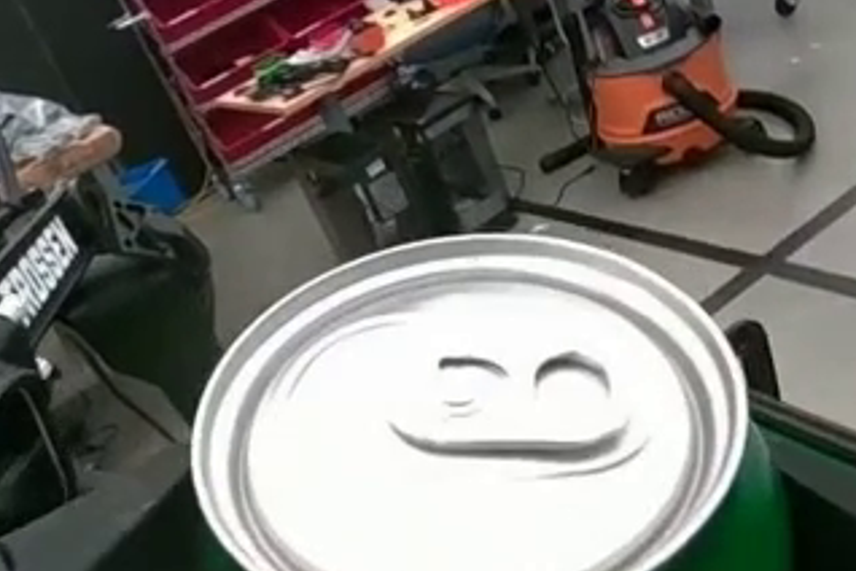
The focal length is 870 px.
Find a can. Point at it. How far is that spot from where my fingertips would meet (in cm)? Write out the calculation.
Where the fingertips would meet: pixel (471, 478), depth ≈ 10.9 cm
Can: pixel (496, 553), depth ≈ 7.8 cm
Forward = object depth - fingertip depth = 7.8 - 10.9 = -3.1 cm
Right of the fingertips ≈ -0.1 cm
Down from the fingertips ≈ 0.2 cm
Distance = √(forward² + right² + down²) = √((-3.1)² + (-0.1)² + 0.2²) = 3.1 cm
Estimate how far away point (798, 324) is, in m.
2.137
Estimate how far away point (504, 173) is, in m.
3.607
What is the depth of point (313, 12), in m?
4.407
